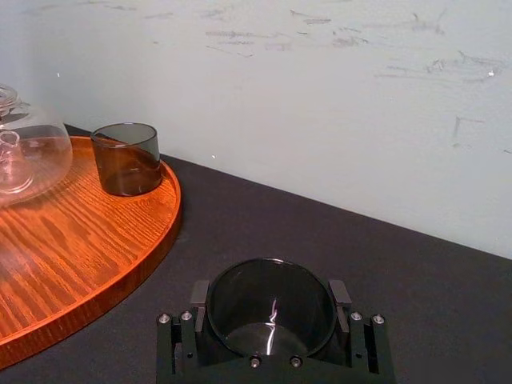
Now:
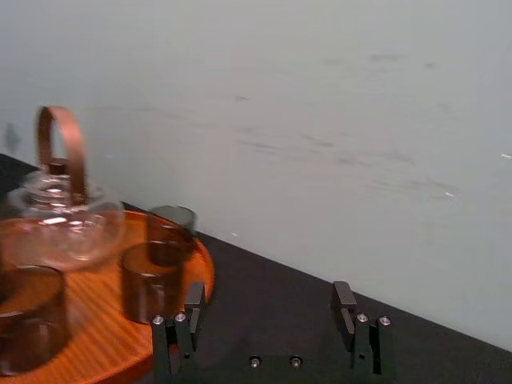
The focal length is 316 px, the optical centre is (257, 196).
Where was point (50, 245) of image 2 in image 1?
out of view
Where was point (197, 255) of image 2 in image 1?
[164, 183]
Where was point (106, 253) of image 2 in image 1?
[46, 184]
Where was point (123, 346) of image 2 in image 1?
[57, 295]
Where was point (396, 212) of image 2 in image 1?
[414, 108]
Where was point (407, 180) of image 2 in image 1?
[432, 60]
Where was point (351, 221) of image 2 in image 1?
[354, 126]
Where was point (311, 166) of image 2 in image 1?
[300, 55]
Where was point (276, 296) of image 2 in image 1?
[261, 224]
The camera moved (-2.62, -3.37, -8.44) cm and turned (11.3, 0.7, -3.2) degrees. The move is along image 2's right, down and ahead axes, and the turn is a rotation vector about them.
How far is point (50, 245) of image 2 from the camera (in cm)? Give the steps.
Same point in image 1: out of view, so can't triangulate
Depth by eye ≈ 35.0 cm
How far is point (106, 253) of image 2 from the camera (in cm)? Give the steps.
Same point in image 1: (46, 184)
Lens distortion: small
Corrected for the turn = (46, 184) rotated by (-11.3, -0.7, 3.2) degrees = (38, 235)
Shift in x = 38 - 106 = -68 px
Pixels from centre = 38 - 257 = -219 px
Depth = (focal length · move right - pixels from centre · move ahead) / shift = (316 · (-2.62) - (-219) · (-8.44)) / (-68) = (-827.92 - 1848.36) / (-68) = -2676.28 / (-68) = 39.4 cm
